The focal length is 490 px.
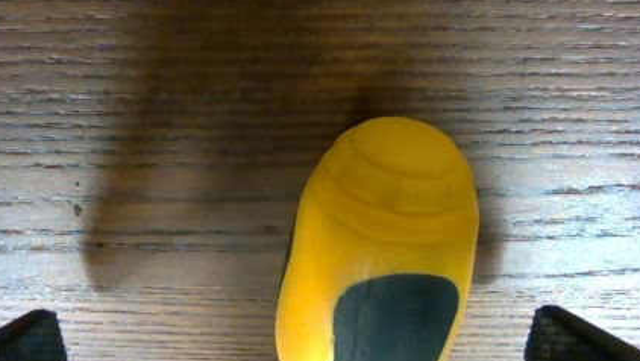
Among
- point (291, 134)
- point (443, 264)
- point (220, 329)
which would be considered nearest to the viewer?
point (443, 264)

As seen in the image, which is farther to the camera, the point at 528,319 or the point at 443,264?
the point at 528,319

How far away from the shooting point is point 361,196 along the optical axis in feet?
0.214

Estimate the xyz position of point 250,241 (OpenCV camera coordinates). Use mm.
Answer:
(-14, 12, 100)

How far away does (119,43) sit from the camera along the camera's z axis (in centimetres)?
7.9

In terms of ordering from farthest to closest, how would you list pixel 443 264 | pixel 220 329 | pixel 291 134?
pixel 220 329 → pixel 291 134 → pixel 443 264

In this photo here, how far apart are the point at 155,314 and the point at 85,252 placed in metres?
0.021

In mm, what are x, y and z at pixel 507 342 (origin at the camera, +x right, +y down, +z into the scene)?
(43, 37, 116)

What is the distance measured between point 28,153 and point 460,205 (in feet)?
0.250

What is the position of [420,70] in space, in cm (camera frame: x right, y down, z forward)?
(1.7, -1.9, 8.4)

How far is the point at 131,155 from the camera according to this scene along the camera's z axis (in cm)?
8.9

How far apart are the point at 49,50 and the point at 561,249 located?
10.4 centimetres

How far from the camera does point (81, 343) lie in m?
0.111

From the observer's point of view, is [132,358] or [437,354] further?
[132,358]

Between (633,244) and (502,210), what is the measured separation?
0.030 m

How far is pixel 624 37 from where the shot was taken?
3.28 inches

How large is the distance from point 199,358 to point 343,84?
0.073 m

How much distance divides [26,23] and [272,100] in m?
0.042

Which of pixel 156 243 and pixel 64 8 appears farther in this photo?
pixel 156 243

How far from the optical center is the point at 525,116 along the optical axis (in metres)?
0.089

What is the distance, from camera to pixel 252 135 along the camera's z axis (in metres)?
0.088

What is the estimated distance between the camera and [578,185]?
0.096m

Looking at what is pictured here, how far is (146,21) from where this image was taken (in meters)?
0.078
